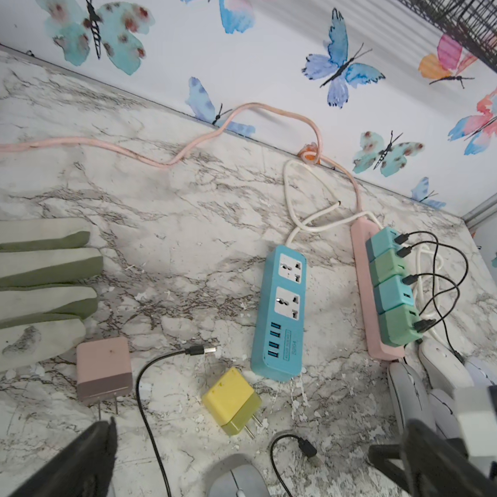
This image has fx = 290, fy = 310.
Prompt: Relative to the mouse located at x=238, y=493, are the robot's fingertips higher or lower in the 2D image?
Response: higher

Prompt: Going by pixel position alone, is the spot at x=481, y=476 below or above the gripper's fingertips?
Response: below

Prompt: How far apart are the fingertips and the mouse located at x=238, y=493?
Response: about 20.6 cm

